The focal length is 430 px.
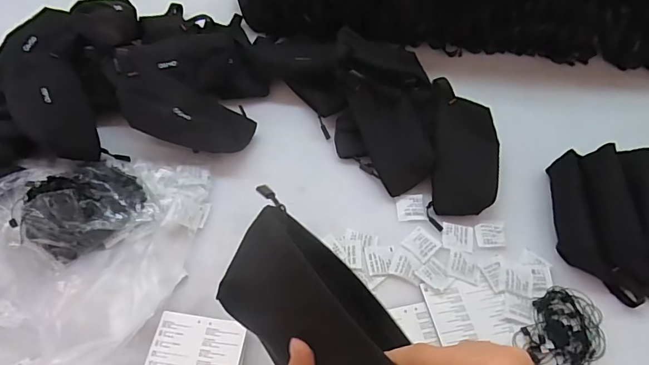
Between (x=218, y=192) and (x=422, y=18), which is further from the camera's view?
(x=422, y=18)

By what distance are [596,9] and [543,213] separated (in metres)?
0.381

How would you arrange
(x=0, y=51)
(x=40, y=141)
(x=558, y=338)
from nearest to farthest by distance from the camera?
1. (x=558, y=338)
2. (x=40, y=141)
3. (x=0, y=51)

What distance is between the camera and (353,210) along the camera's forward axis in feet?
2.033

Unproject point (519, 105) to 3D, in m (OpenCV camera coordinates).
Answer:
(0.350, -0.138, 0.782)

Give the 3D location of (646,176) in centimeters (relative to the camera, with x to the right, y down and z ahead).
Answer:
(41.1, -0.7, 55.5)

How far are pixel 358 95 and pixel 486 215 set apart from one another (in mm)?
255

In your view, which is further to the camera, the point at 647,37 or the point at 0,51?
the point at 647,37

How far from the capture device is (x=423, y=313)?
524 millimetres

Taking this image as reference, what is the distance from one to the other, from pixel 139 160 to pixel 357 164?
1.032 ft

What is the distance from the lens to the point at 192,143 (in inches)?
24.82

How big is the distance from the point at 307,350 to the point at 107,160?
1.550ft

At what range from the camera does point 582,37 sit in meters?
0.773

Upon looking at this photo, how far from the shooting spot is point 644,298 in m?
0.535

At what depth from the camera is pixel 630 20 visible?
746 mm

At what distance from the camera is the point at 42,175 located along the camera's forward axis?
0.556m

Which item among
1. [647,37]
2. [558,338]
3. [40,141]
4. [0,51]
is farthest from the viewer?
[647,37]

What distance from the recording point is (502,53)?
2.695 feet

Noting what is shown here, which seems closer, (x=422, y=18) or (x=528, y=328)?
(x=528, y=328)

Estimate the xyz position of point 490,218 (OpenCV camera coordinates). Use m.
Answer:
(0.230, 0.050, 0.601)

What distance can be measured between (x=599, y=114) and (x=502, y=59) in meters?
0.194

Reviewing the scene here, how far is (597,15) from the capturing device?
2.406ft

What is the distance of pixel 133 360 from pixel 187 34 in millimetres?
473
